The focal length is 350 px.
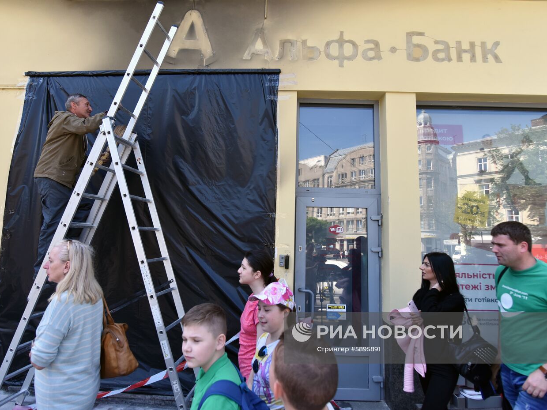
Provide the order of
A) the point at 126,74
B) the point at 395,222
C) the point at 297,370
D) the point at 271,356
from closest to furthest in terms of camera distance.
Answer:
the point at 297,370
the point at 271,356
the point at 126,74
the point at 395,222

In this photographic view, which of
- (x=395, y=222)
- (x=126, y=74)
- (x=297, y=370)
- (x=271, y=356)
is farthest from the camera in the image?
(x=395, y=222)

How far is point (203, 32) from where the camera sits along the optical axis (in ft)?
13.8

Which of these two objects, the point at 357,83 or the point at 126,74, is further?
the point at 357,83

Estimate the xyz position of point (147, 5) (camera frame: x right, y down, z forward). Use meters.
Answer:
(-1.52, -2.42, 4.31)

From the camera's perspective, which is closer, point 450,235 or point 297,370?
point 297,370

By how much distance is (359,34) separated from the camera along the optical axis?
4085mm

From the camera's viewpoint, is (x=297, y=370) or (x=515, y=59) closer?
(x=297, y=370)

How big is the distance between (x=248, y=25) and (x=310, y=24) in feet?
2.41

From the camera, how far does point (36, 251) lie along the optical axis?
12.9 feet

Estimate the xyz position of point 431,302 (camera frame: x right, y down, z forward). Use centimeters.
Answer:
(119, 74, 262)

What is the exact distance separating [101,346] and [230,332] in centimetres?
154

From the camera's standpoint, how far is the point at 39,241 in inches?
136

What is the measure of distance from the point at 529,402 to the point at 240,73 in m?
3.86

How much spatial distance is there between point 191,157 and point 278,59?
152cm

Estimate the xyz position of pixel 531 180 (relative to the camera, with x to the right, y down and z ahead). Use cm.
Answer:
(302, -29, 405)

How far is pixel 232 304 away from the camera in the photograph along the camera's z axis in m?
3.70

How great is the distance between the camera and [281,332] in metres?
2.16

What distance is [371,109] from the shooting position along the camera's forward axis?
426 cm

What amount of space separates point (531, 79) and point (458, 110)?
82cm

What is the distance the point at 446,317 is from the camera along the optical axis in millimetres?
2591

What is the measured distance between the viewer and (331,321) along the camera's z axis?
3.87m

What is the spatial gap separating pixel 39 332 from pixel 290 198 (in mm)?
2460
